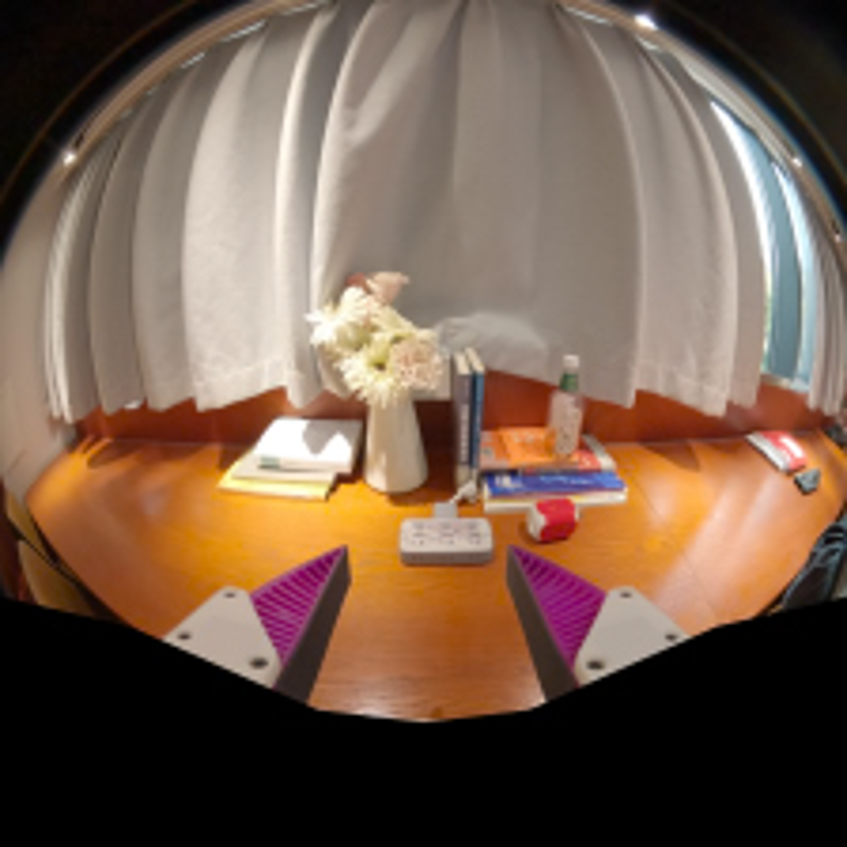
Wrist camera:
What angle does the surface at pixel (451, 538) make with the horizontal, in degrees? 1
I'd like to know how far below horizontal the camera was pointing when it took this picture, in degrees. 26
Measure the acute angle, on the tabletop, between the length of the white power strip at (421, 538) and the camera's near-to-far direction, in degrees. 86
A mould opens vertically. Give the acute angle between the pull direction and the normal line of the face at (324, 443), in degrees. 9
